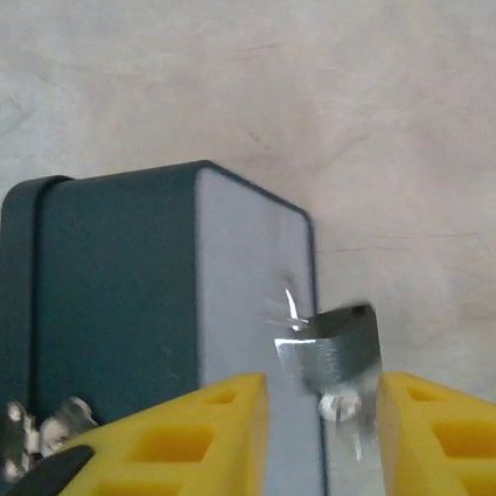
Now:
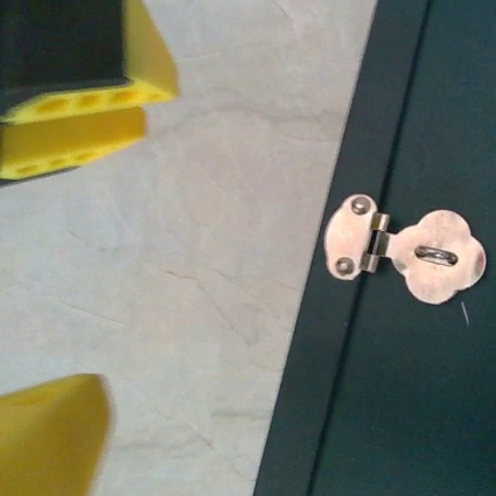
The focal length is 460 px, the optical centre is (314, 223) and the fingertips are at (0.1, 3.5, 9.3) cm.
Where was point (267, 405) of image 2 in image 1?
out of view
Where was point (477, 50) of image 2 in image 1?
[76, 275]
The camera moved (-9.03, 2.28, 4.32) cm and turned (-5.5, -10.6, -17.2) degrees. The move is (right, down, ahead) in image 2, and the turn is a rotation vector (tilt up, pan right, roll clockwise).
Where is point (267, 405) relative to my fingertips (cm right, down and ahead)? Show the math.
In image 1: out of view, so can't triangulate
Estimated depth ≈ 26.7 cm
Right of the camera = (x − centre x) × depth / focal length = (267 − 314) × 26.7 / 460 = -2.7 cm
Down from the camera = (y − centre y) × depth / focal length = (405 − 223) × 26.7 / 460 = 10.6 cm
From the fingertips = (right, down, depth) − fingertips = (-2.7, 10.6, 26.7) − (0.1, 3.5, 9.3) = (-2.8, 7.1, 17.4) cm
Between the fingers? no
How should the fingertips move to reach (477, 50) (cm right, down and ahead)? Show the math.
In image 1: (76, 275)
Lens distortion: small
Without the rotation = (76, 275) rotated by (5.5, 10.6, 17.2) degrees = (176, 174)
Parallax in x = 176 − 477 = -301 px
Pixels from centre = 176 − 314 = -138 px
Depth = (focal length × move right − pixels from centre × move ahead) / parallax = (460 × (-9.03) − (-138) × 4.32) / (-301) = (-4153.8 − (-596.16)) / (-301) = -3557.64 / (-301) = 11.8 cm
Right of the camera = (x − centre x) × depth / focal length = (477 − 314) × 11.8 / 460 = 4.2 cm
Down from the camera = (y − centre y) × depth / focal length = (50 − 223) × 11.8 / 460 = -4.4 cm
From the fingertips = (right, down, depth) − fingertips = (4.2, -4.4, 11.8) − (0.1, 3.5, 9.3) = (4.1, -7.9, 2.5) cm
Between the fingers? no
